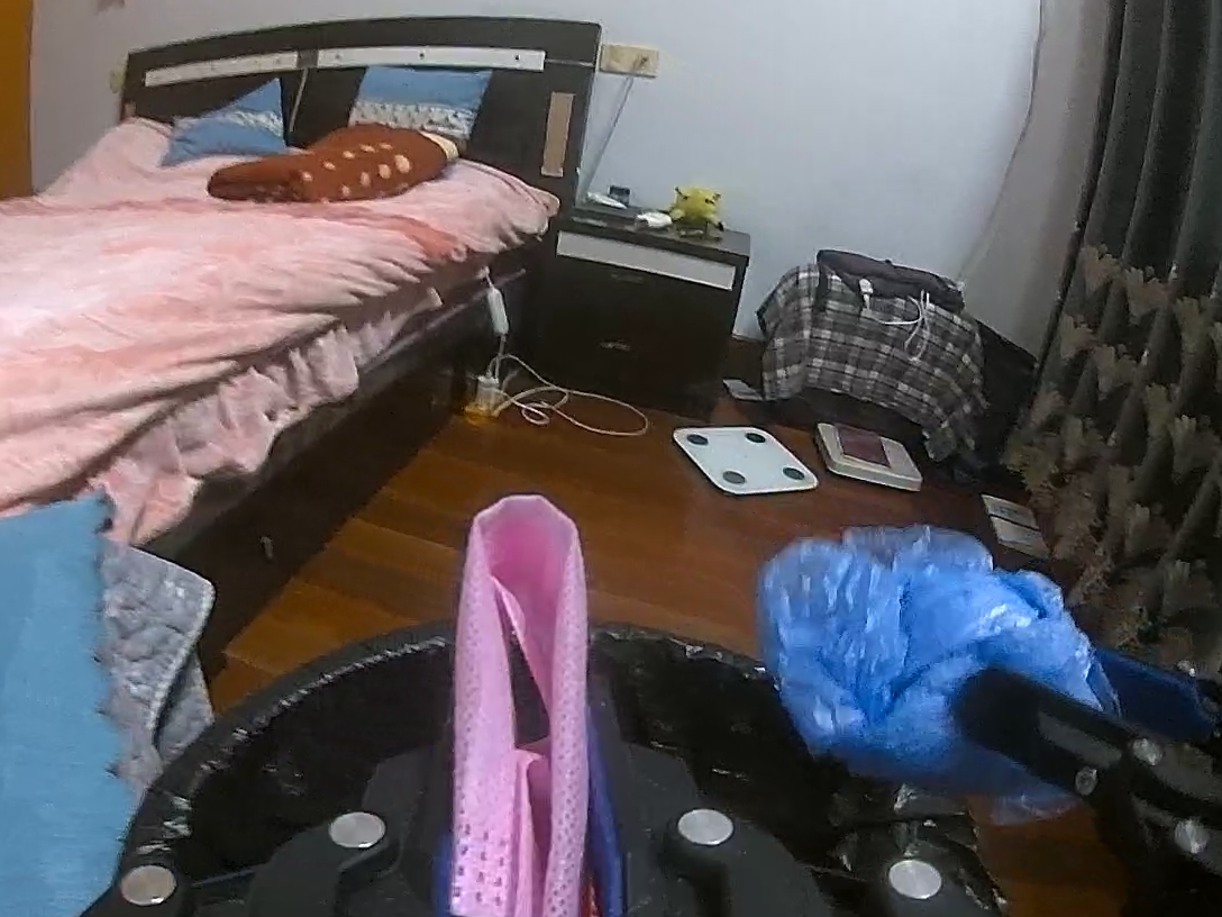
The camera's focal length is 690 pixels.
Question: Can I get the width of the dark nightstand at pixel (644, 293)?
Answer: about 54 centimetres

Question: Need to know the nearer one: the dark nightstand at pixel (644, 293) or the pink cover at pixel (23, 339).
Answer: the pink cover

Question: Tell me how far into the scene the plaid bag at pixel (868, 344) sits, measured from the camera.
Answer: about 161 centimetres

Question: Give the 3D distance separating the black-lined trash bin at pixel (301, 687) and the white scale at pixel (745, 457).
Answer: about 147 centimetres

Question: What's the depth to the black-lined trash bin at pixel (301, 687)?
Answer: about 29 centimetres

